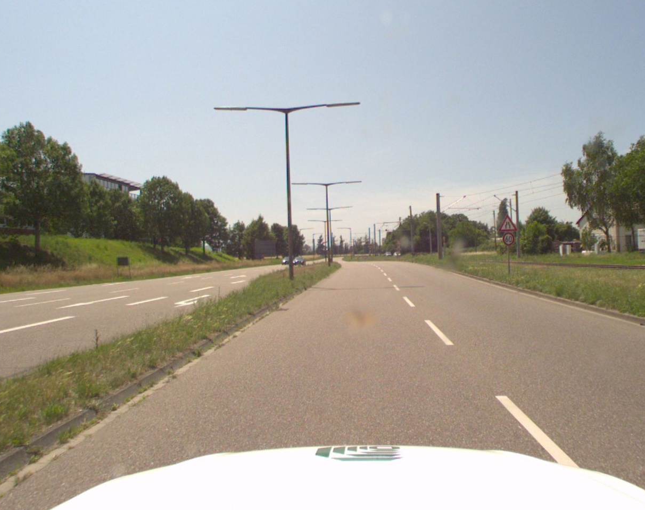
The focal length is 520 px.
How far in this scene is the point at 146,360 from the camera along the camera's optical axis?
22.6 ft

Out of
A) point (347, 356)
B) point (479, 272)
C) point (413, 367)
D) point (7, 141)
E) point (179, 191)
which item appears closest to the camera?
point (413, 367)

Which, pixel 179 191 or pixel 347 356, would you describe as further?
pixel 179 191

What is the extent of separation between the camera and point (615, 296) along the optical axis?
462 inches

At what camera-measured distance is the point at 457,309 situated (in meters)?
12.9

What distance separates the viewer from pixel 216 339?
364 inches

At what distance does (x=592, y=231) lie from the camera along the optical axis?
200ft

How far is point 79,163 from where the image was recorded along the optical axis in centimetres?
4491

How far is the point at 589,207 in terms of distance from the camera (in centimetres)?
5234

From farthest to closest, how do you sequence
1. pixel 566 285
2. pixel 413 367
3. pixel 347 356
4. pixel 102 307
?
1. pixel 102 307
2. pixel 566 285
3. pixel 347 356
4. pixel 413 367

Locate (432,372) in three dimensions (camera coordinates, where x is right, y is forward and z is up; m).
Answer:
(1.38, 6.31, -1.43)

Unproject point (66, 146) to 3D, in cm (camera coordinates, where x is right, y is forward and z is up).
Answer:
(-2130, 4447, 898)

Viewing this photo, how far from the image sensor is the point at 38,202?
4069 cm

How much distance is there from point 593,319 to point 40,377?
9.68 meters

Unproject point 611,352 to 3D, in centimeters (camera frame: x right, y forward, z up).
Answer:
(412, 709, -137)

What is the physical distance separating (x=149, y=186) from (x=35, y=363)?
66744 mm

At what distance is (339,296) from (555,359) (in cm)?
1143

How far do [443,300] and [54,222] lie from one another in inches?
1581

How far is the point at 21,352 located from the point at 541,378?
7903 millimetres

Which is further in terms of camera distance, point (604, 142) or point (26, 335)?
point (604, 142)

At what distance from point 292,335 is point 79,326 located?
210 inches

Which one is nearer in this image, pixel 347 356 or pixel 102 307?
pixel 347 356

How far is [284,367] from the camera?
6892 millimetres
